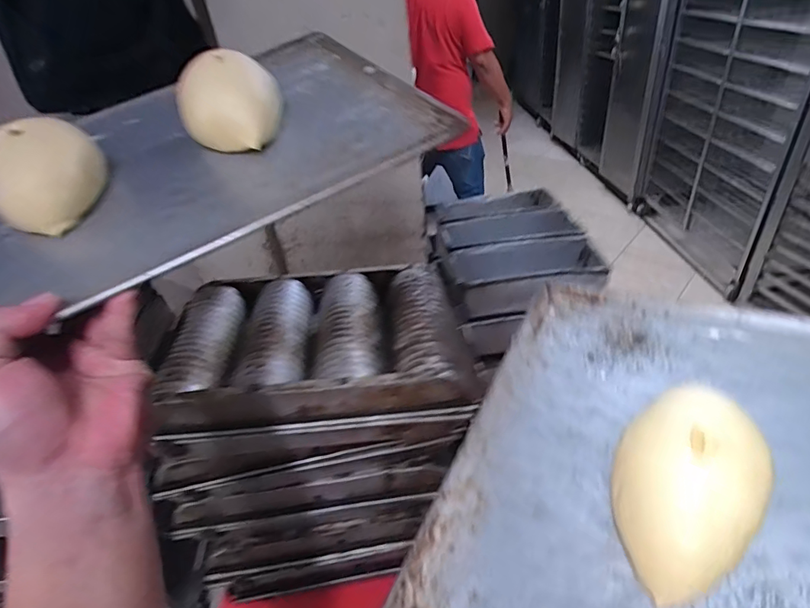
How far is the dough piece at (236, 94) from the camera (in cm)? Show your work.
Endpoints: (176, 102), (283, 102)
True span ≈ 8.6 cm
Span in the image = 283 - 176 = 107 px
Focal length ≈ 470 px
Distance from the camera = focal length × true span / span in the image = 470 × 8.6 / 107 = 37.8 cm
